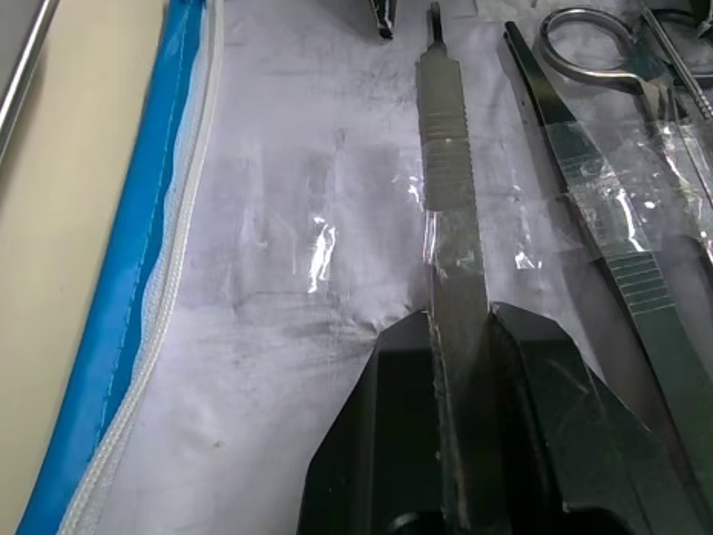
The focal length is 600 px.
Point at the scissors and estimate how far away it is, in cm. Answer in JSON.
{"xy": [650, 75], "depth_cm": 13.4}
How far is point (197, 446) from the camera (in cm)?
8.9
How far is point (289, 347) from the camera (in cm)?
9.8
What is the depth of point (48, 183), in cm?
11.8
